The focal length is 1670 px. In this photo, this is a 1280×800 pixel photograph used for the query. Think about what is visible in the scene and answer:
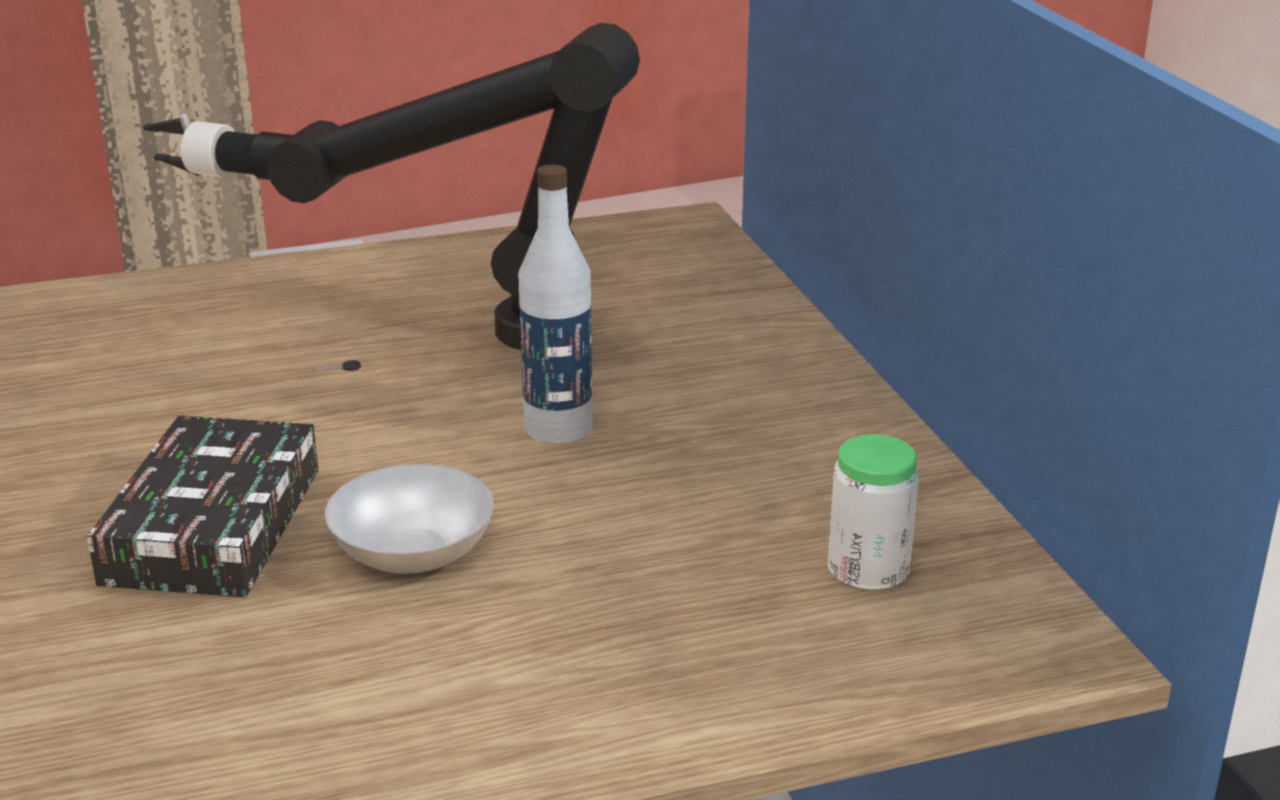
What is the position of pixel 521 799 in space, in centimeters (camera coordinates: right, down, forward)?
(-9.4, 31.8, 132.9)

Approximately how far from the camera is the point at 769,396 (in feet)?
6.289

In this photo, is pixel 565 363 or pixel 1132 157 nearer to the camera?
pixel 1132 157

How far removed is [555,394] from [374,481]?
0.230m

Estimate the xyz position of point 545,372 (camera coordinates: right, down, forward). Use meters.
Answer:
(-0.101, -0.029, 1.783)

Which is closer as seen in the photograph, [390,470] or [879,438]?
[879,438]

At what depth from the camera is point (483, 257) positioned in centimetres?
225.9

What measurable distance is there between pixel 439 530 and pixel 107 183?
9.602ft

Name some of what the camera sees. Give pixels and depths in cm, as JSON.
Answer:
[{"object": "key", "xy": [344, 365], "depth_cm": 197.5}, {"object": "bowl", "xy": [409, 516], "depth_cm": 167.7}]

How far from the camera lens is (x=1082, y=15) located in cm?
525.9

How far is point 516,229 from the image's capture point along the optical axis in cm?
198.5

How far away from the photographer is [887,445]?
1.559 metres

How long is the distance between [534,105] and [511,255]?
0.185 meters

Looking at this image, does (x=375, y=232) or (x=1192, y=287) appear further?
(x=375, y=232)

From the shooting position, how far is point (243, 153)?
204.2 cm

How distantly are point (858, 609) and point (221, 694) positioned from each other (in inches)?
22.76

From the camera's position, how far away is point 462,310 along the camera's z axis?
2.115m

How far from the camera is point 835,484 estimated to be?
5.100 feet
